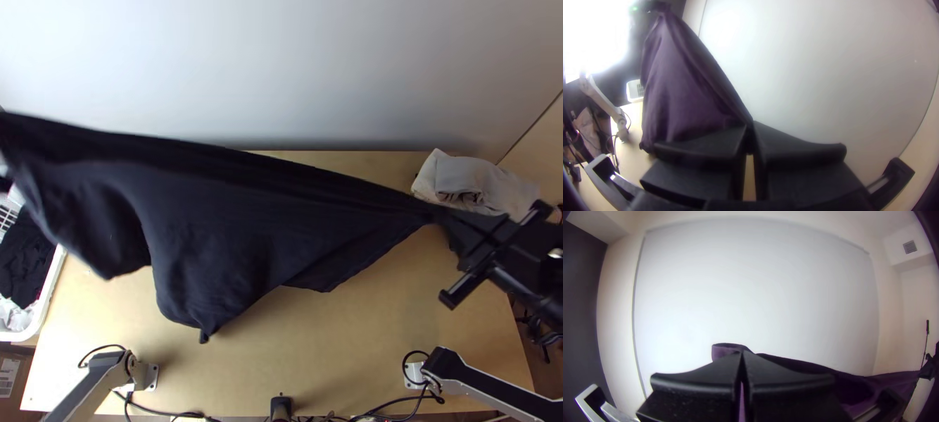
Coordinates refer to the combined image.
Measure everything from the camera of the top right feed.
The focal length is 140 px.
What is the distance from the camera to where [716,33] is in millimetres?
1011

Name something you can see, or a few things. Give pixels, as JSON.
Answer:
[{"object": "t-shirt", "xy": [680, 86]}]

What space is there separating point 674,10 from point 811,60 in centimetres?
173.4

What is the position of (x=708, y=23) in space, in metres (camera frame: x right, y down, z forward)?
(-0.380, -0.592, 1.060)

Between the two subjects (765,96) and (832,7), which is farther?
(765,96)

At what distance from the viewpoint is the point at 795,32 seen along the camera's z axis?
0.636 metres

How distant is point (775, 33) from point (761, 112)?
495 millimetres

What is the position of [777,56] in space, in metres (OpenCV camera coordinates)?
(0.150, -0.183, 0.725)

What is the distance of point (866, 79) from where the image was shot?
1.496ft

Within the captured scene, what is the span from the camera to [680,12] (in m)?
1.364

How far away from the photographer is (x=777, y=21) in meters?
0.683

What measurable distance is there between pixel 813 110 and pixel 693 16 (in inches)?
55.60

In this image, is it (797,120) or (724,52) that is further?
(724,52)

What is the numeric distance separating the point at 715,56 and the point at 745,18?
412 millimetres

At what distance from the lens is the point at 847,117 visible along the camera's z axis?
1.767ft

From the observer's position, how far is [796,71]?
0.676m

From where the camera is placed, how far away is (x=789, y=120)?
0.743 metres

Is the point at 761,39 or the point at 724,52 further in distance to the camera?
the point at 724,52
